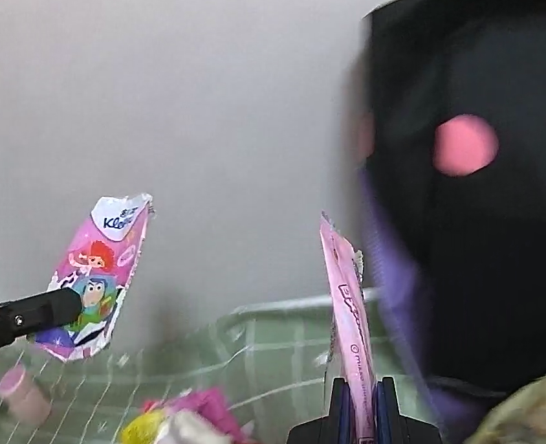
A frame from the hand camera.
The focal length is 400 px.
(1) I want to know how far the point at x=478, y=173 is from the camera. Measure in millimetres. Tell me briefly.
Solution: 225 mm from the camera.
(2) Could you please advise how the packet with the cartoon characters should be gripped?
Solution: Grip it gently, as it looks soft and could crumple under a hard squeeze.
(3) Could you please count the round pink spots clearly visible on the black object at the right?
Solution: One round spot.
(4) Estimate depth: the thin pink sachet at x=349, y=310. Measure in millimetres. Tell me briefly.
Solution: Estimated at 112 mm.
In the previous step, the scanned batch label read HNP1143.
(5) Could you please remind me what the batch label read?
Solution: The batch label read HNP1143.
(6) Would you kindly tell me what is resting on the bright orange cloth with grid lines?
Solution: The cloth with grid lines is green, not orange.
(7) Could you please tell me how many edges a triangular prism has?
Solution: A triangular prism has nine edges.
